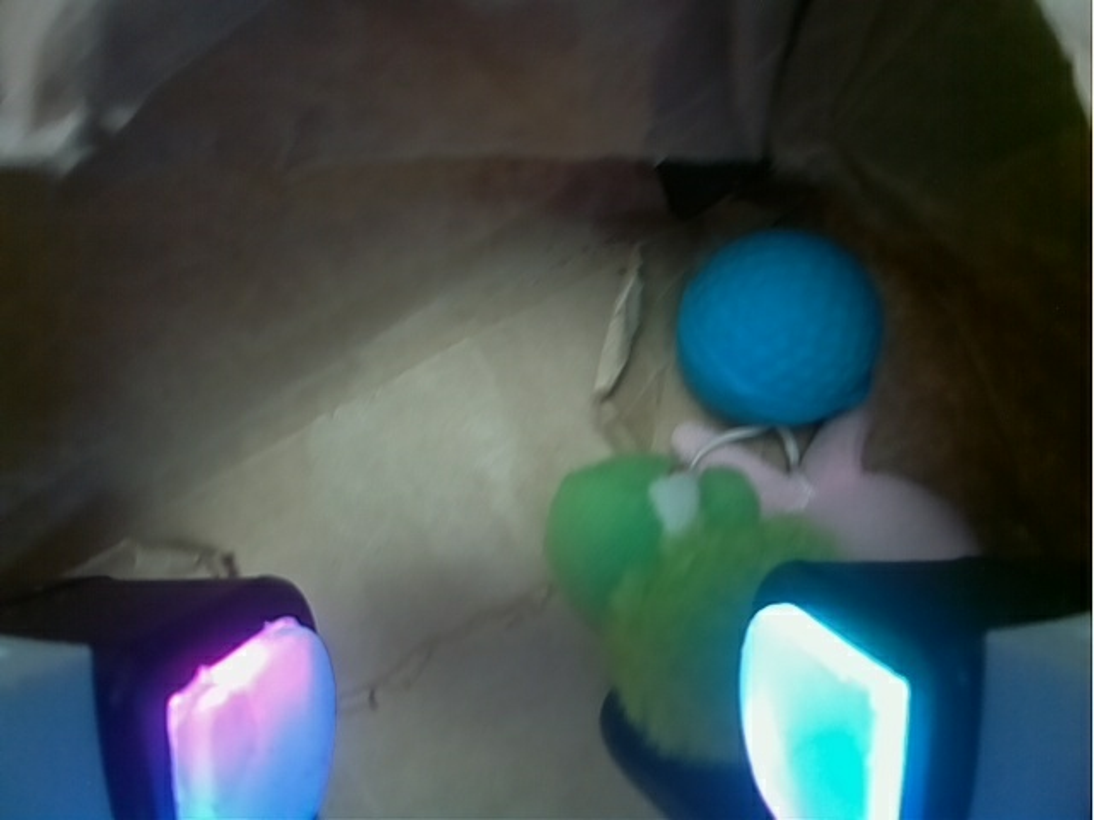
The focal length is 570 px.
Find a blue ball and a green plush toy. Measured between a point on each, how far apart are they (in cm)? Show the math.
Blue ball: at (780, 315), depth ≈ 10.4 cm
Green plush toy: at (662, 550), depth ≈ 9.3 cm
Difference in the image plane ≈ 4.8 cm
Depth difference = 10.4 - 9.3 = 1.1 cm
Straight-line distance = √(difference in the image plane² + depth difference²) = √(4.8² + 1.1²) = 4.9 cm
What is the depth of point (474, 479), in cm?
13.4
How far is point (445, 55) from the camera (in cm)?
7.5
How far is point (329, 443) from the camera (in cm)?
13.6
